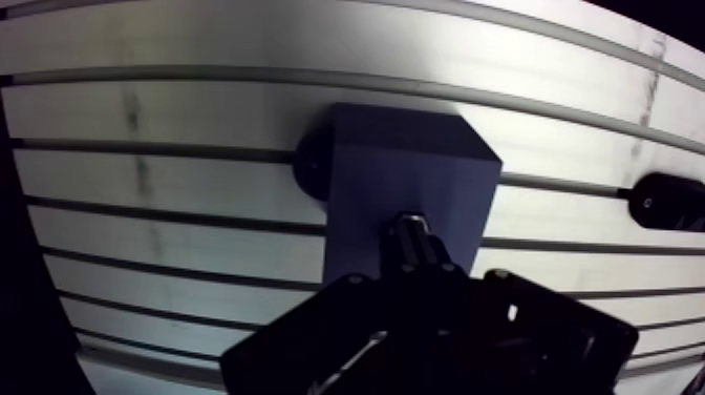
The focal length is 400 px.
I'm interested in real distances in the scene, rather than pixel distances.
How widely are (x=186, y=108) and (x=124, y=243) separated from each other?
123 millimetres

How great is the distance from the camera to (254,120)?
0.756ft

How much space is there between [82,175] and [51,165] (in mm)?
30

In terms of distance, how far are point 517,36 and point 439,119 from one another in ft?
0.231

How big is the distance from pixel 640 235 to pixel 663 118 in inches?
4.07

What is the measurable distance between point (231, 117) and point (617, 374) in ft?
0.739

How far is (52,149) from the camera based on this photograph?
0.788ft

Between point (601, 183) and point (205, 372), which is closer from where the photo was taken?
point (601, 183)

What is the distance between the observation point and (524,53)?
20.5 cm

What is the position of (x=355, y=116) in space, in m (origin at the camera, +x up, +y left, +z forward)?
(0.043, -0.009, 0.202)

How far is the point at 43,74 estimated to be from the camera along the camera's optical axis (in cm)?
21.7

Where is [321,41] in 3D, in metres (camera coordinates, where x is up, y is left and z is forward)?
(0.087, 0.009, 0.208)

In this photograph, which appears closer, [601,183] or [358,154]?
[358,154]

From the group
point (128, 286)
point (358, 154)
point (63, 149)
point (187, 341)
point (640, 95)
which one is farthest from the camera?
point (187, 341)

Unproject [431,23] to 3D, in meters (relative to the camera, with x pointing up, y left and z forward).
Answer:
(0.097, -0.052, 0.201)

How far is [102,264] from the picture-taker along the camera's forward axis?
28.9 cm

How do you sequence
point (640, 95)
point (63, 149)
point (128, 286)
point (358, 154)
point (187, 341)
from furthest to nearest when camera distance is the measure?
point (187, 341) > point (128, 286) > point (63, 149) > point (640, 95) > point (358, 154)

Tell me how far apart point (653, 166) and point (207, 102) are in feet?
1.046

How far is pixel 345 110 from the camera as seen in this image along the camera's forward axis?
20.9cm

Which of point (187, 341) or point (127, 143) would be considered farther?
point (187, 341)

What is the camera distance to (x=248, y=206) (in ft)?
0.848

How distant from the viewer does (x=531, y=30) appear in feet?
0.662

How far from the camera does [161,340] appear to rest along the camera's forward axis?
0.328 meters
